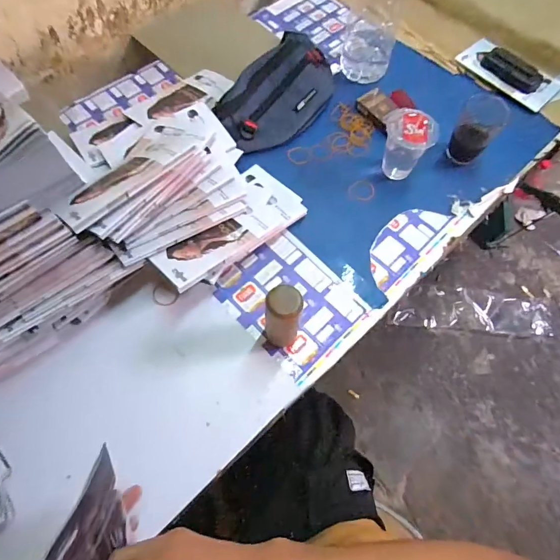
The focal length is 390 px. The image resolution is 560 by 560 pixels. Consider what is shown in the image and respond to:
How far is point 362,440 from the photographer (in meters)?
1.176

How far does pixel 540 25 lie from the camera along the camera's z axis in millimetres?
692

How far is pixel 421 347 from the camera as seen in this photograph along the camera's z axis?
1282 millimetres

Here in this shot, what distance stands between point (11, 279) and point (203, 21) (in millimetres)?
681

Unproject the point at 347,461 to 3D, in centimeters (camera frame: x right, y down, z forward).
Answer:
(10.1, 27.0, 58.0)

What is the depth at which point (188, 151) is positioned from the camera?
19.18 inches

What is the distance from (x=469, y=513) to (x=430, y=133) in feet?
3.662

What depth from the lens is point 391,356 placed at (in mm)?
1262

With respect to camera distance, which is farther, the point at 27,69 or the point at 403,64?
the point at 403,64

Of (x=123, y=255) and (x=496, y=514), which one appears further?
(x=496, y=514)

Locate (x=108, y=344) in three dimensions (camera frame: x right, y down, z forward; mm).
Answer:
(-216, 82, 493)

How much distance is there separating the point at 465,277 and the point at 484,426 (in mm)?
503

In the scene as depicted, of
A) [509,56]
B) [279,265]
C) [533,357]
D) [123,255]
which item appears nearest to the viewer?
[123,255]

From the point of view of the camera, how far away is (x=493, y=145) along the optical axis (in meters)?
0.631

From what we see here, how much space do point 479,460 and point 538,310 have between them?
57.1cm

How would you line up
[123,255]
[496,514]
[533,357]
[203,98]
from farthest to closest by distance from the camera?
1. [533,357]
2. [496,514]
3. [203,98]
4. [123,255]

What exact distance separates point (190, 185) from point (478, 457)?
1.198 m

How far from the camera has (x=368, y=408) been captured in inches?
47.67

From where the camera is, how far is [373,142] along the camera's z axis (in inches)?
25.27

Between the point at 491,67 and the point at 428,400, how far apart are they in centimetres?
94.9

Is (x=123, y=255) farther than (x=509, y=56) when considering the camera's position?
No

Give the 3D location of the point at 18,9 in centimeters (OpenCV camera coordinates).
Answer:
(-38.4, -39.7, 56.8)

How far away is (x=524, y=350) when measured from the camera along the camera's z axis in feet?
4.332
